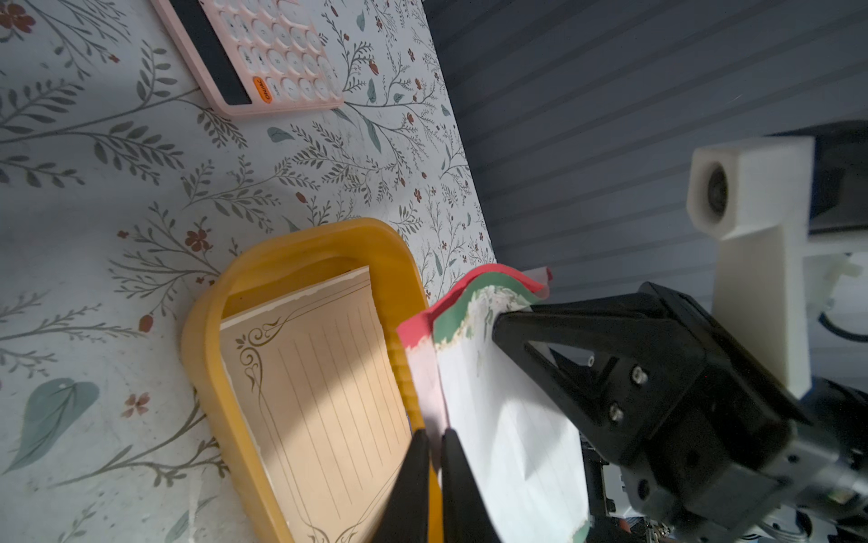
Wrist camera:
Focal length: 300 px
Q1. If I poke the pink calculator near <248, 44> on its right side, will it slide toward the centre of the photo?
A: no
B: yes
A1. A

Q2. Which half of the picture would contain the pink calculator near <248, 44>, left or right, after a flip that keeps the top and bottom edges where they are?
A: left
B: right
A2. B

